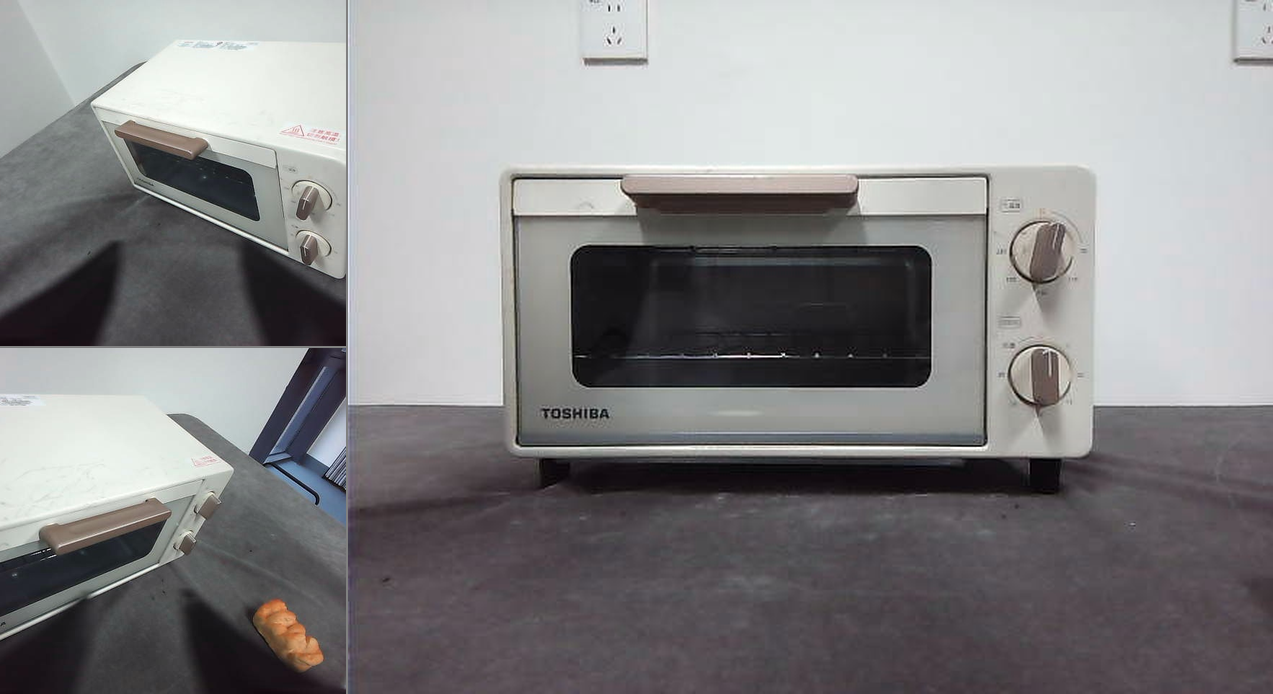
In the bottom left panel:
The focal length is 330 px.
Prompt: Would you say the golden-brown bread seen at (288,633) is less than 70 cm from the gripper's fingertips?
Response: Yes

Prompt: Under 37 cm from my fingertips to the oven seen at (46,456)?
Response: Yes

